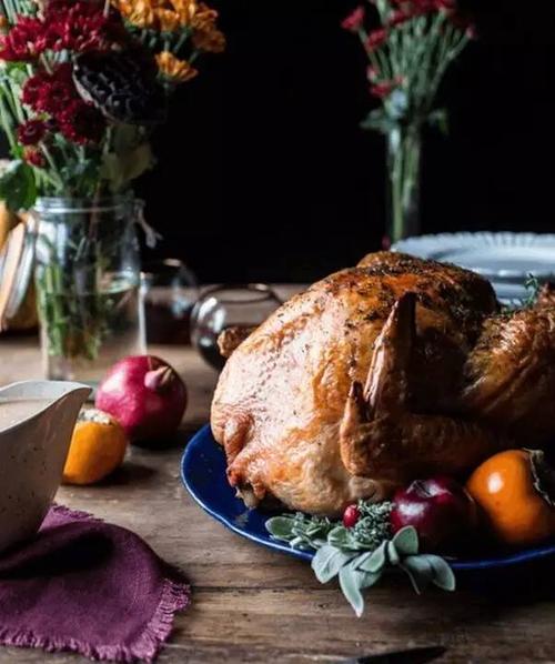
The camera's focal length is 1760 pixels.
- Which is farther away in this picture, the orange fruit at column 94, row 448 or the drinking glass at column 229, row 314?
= drinking glass
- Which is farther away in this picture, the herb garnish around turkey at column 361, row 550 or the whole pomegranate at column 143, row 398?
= whole pomegranate
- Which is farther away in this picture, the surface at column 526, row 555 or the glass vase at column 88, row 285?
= glass vase at column 88, row 285
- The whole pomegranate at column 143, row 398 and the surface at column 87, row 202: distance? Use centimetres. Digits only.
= 22.5
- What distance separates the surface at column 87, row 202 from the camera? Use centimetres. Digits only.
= 177.0
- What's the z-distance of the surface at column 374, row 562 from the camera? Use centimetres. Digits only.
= 130.9
